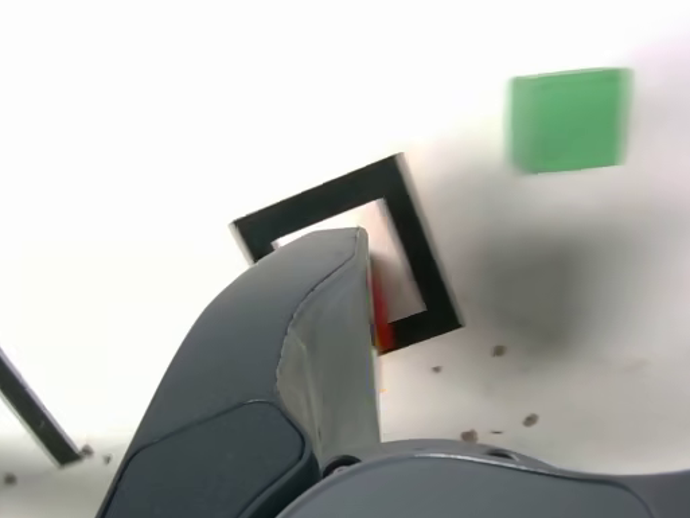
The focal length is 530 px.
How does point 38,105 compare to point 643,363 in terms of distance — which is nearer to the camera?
point 38,105

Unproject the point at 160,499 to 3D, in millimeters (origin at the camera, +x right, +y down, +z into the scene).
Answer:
(-23, 30, 64)

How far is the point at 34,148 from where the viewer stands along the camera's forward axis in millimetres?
279

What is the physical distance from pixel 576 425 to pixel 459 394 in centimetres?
7.8

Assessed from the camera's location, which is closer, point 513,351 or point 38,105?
point 38,105

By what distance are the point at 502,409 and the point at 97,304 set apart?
251mm

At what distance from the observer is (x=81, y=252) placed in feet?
0.977

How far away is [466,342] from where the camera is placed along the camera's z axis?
304mm

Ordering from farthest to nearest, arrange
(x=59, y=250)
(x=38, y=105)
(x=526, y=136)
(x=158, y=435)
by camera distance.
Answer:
(x=59, y=250), (x=38, y=105), (x=526, y=136), (x=158, y=435)

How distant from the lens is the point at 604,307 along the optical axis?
291 millimetres

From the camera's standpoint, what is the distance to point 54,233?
295 millimetres

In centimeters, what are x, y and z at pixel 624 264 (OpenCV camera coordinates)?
(15.3, 0.3, 28.2)

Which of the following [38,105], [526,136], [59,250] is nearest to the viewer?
[526,136]

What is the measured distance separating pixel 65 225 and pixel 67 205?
0.012m

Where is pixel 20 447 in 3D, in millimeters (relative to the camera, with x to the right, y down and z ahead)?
(-216, 126, 349)

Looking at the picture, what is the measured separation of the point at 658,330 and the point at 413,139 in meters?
0.180

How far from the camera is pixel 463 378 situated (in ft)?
1.025

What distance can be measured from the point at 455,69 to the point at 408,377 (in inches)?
6.84

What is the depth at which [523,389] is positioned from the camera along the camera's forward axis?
12.30 inches

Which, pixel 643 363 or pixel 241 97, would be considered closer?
pixel 241 97

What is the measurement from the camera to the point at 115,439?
1.124ft

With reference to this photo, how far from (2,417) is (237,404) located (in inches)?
13.70

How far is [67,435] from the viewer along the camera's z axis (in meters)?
0.343
